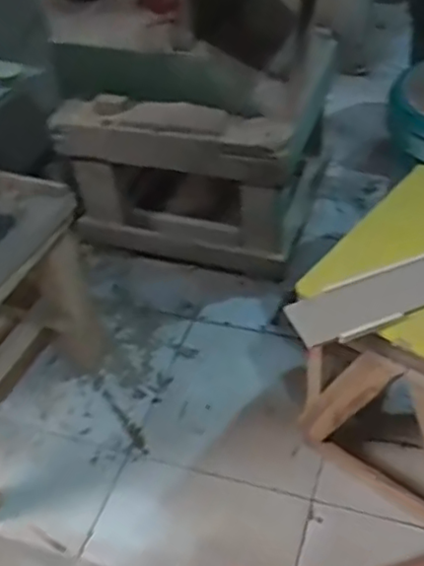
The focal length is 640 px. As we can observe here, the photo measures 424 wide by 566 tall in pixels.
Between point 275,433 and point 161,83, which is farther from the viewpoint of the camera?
point 161,83

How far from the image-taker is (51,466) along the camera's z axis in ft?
3.454

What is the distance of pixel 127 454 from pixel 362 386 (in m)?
0.435

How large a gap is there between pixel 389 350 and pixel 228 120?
1.819 feet

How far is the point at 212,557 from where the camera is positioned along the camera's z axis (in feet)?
3.022

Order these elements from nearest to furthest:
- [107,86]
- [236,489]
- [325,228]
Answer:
1. [236,489]
2. [107,86]
3. [325,228]

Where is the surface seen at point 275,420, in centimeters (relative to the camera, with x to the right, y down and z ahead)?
(10.6, 22.7, 106.3)

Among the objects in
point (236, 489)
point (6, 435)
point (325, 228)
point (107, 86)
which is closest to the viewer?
point (236, 489)

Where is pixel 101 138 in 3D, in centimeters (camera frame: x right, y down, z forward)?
(-20.0, -26.1, 116.1)

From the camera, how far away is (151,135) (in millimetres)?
1117

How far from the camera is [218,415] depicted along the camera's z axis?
108.8 centimetres

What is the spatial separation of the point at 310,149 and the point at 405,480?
812 mm

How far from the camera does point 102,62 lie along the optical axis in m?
1.165

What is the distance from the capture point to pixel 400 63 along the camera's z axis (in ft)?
6.355

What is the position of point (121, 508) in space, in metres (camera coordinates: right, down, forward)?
(-0.135, 0.339, 0.979)

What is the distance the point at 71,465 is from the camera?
1.050m

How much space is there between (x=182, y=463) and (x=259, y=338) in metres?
0.281

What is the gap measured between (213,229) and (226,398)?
0.354 m

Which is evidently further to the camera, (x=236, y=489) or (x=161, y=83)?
(x=161, y=83)

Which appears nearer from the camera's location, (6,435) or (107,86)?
(6,435)

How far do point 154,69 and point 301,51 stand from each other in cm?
26.1

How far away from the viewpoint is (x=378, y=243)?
2.578 feet

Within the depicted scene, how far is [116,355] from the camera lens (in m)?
1.197
